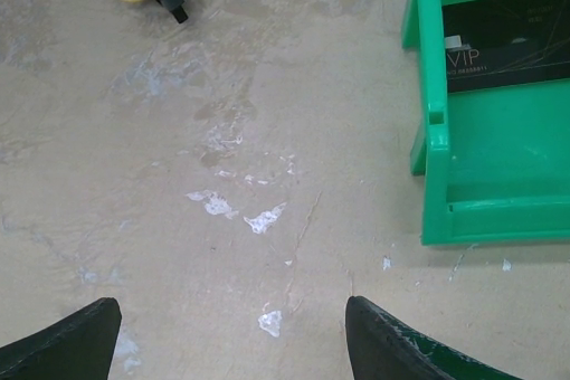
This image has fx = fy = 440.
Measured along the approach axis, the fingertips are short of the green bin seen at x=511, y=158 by 13.7 centimetres.
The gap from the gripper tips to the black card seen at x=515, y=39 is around 26.8 centimetres.
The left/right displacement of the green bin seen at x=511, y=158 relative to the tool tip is 17.2 centimetres to the right.
